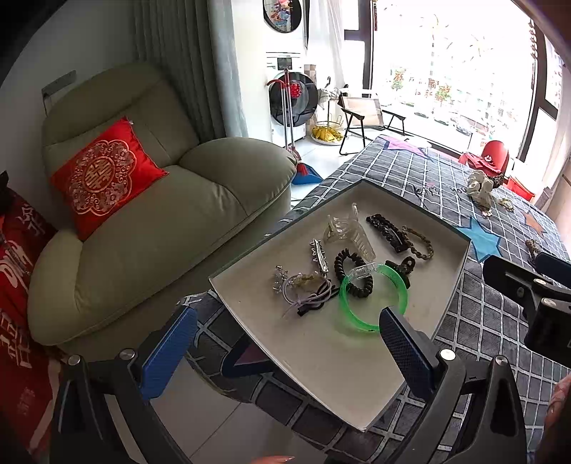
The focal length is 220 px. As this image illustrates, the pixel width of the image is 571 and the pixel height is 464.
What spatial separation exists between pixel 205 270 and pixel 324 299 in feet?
1.363

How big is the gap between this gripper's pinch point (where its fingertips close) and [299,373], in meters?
0.099

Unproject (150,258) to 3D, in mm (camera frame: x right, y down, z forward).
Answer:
(-326, 35, 450)

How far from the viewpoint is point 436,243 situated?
0.276 meters

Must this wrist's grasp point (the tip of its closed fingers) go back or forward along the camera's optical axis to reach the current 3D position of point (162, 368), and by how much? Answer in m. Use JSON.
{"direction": "back", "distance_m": 0.062}

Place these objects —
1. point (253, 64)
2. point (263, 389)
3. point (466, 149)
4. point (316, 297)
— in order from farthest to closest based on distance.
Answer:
point (466, 149) → point (253, 64) → point (316, 297) → point (263, 389)

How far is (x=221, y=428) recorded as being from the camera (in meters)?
0.509

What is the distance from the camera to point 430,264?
0.254m

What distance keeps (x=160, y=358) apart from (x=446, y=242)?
0.354 meters

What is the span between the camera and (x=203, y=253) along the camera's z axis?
52.7cm

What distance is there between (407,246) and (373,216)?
7.6cm

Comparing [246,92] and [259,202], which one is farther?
[246,92]

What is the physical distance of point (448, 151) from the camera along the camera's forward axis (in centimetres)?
160.0

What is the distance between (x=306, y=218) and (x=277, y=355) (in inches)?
6.95

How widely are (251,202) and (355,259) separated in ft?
1.233

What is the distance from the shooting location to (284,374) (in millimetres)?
178

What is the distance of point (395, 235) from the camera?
0.930ft

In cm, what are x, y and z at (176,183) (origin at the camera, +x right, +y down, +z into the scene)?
(-34.9, -19.0, 60.7)

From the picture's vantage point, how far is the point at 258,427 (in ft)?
1.708

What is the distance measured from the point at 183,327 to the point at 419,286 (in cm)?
25.5

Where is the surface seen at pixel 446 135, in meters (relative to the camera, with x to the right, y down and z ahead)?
(1.602, -1.091, 1.588)

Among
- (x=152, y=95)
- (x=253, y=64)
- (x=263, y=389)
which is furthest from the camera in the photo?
(x=253, y=64)

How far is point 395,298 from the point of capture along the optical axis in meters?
0.226

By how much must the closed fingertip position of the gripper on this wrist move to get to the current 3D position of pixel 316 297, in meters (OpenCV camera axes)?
(0.030, 0.021, 0.095)

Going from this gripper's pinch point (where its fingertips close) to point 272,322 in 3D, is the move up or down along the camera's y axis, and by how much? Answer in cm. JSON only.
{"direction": "down", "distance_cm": 4.6}

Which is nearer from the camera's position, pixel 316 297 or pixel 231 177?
pixel 316 297

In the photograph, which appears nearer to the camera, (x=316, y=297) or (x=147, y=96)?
(x=316, y=297)
